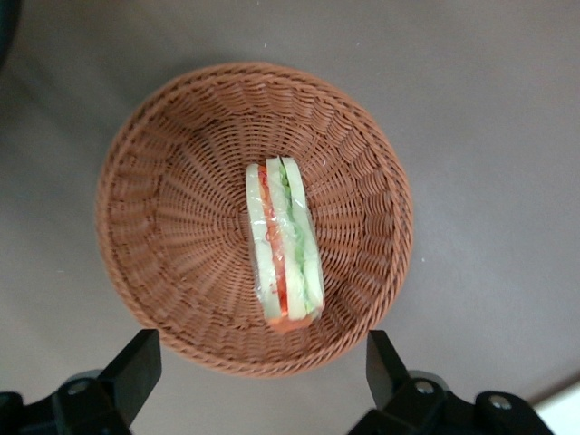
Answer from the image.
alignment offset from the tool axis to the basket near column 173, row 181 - Left 11 cm; up 6 cm.
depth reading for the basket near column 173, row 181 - 36 cm.
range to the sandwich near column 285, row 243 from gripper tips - 12 cm.
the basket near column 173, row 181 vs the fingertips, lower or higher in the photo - Higher.
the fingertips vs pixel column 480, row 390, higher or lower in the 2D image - Higher.
